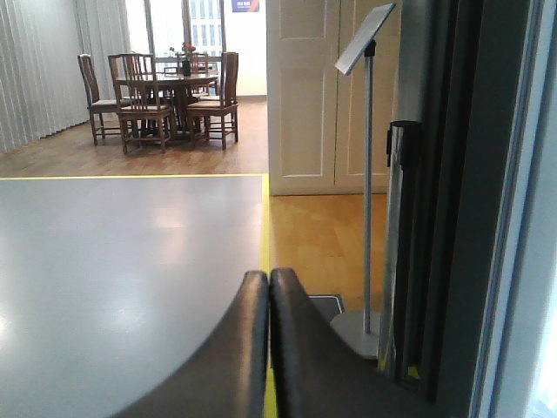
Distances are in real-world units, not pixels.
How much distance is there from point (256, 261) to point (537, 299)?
5.997ft

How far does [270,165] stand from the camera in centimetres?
327.4

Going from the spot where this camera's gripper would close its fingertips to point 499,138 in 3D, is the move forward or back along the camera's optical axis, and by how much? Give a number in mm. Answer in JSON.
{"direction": "forward", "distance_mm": 246}

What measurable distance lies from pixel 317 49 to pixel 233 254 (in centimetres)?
156.2

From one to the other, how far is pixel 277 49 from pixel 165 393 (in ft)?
10.06

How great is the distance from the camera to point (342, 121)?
308.8 centimetres

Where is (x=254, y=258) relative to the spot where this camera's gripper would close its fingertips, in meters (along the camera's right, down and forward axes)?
(-0.062, 0.321, 2.087)

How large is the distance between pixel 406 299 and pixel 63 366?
117.9 centimetres

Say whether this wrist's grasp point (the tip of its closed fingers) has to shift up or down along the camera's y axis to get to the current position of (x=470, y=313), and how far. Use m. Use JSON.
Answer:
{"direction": "down", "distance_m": 0.095}

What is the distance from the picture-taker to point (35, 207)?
306.4 centimetres

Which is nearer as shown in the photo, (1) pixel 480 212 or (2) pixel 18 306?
(1) pixel 480 212

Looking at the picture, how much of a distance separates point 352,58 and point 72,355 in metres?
1.38

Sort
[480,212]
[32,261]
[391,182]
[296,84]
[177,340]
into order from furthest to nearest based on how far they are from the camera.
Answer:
[296,84]
[32,261]
[177,340]
[391,182]
[480,212]

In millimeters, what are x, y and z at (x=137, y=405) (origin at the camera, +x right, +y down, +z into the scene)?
(-18, 30, 61)

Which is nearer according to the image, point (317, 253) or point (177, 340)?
point (177, 340)

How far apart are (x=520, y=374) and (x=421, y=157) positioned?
25.72 inches

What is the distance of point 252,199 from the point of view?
3.02m

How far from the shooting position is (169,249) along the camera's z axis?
2321 millimetres

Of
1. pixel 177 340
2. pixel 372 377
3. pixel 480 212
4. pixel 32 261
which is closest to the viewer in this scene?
pixel 372 377

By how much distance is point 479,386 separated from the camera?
0.43 meters

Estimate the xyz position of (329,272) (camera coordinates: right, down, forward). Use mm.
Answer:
(310, 405, 2118)

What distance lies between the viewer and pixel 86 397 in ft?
4.46

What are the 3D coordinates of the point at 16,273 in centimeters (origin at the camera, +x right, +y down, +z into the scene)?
(-123.6, 41.5, 214.7)

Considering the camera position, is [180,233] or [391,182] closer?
[391,182]

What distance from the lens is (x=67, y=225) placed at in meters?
2.71

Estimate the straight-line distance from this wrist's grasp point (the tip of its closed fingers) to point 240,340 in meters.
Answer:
0.04

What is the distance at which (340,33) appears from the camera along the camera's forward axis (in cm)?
290.3
